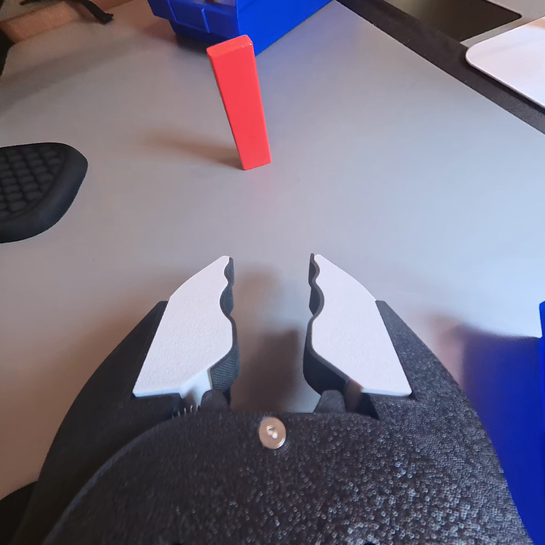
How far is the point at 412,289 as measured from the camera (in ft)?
0.522

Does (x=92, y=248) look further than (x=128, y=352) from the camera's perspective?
Yes

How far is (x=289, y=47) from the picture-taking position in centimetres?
31.5

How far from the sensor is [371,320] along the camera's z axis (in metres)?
0.083

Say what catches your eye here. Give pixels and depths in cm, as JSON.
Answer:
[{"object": "blue bin", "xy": [250, 20], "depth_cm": 27.8}, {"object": "red pillar block", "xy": [240, 103], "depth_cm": 17.4}, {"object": "grey table", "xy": [383, 191], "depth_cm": 19.6}, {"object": "dark strip", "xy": [442, 44], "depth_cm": 27.1}]

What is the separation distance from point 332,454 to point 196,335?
5.1 cm

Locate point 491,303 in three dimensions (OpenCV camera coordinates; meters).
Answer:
(0.142, 0.020, 0.148)

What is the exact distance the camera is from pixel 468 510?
1.56 inches

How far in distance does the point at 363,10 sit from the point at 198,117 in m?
0.296

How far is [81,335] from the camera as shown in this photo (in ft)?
0.582

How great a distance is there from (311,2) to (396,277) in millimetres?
425

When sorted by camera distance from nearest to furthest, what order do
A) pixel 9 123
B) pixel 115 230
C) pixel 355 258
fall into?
pixel 355 258, pixel 115 230, pixel 9 123

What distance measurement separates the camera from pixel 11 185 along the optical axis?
9.29 inches

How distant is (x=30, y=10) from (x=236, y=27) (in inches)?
20.11

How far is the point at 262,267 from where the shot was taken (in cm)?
18.2

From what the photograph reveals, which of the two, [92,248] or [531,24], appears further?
[531,24]

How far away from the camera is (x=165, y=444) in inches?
1.88

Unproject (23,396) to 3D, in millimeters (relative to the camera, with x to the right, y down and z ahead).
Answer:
(-179, 89, 164)
